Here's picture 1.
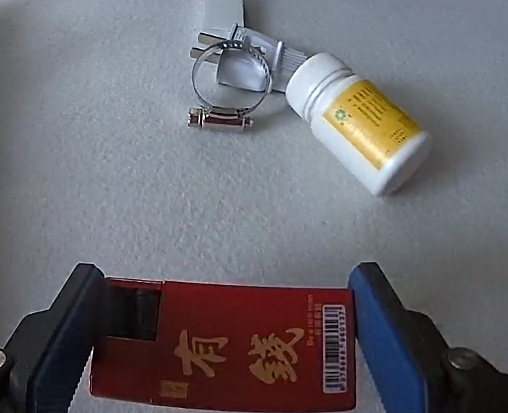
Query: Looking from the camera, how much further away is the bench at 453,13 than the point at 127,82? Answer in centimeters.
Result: 8.6 cm
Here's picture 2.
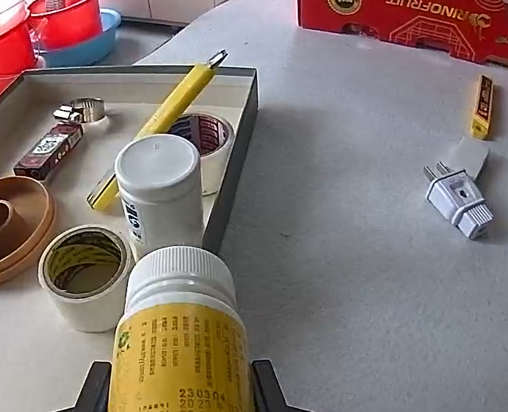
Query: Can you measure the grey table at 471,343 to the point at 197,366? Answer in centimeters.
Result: 18.2 cm
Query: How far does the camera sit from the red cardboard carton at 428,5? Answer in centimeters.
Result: 39.9 cm
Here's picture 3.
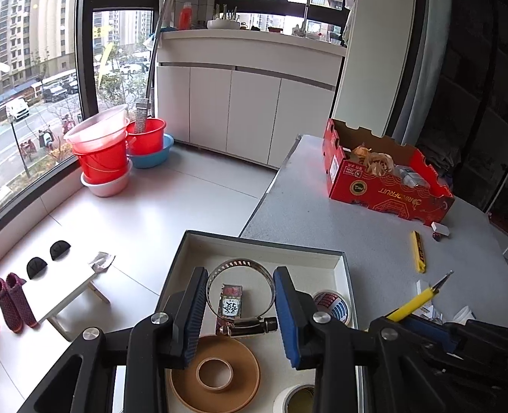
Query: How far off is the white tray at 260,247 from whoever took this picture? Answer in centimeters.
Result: 28.5 cm
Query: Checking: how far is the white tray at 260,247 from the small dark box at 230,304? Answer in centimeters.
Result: 8.4 cm
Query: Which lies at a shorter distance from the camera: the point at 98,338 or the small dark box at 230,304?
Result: the point at 98,338
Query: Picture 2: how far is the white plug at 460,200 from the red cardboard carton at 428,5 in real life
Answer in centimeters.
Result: 24.2 cm
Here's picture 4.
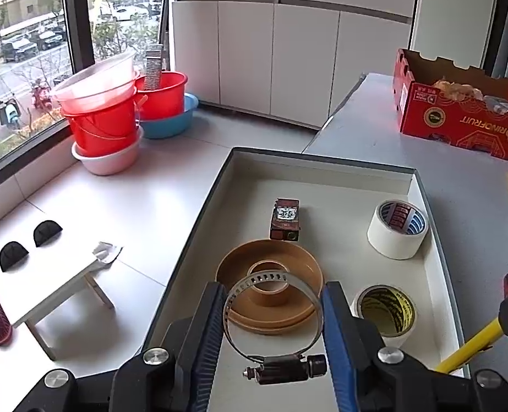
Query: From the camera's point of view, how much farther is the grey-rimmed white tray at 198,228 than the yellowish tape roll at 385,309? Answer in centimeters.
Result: 4.0 cm
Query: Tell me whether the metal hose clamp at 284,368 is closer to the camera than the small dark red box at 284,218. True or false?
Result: true
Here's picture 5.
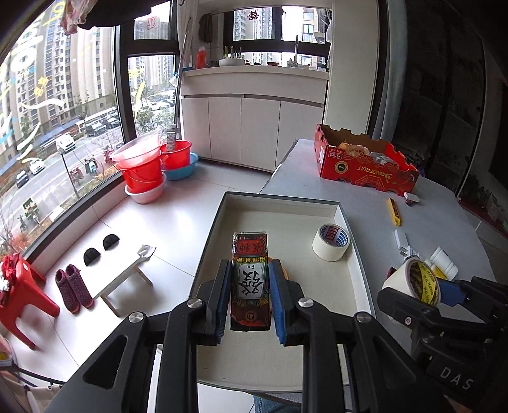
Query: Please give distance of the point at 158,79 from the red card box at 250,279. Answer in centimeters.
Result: 179.1 cm
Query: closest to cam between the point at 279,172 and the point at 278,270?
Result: the point at 278,270
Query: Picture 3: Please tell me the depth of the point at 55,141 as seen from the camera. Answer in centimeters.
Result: 95.7 cm
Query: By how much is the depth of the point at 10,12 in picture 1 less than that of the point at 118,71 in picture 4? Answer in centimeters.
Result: 91.7 cm
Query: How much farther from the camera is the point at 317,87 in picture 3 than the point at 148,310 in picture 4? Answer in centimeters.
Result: 19.0 cm
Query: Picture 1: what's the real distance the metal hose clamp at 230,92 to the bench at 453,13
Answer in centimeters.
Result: 20.5 cm
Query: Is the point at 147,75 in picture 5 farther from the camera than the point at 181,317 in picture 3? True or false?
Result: true
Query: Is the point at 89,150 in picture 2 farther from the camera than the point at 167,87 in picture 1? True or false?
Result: true
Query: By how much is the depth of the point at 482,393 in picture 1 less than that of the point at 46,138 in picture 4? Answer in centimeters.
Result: 117.8 cm
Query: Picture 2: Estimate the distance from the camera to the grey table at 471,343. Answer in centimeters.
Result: 21.4 cm
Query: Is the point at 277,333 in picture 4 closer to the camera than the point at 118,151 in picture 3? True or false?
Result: true
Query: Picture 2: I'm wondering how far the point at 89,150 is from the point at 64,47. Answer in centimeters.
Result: 132.3 cm
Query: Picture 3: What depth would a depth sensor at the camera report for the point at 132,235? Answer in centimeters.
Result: 97.0 cm
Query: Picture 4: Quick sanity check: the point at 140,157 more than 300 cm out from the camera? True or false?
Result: false
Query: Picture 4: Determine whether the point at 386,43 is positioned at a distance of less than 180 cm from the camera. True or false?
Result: true
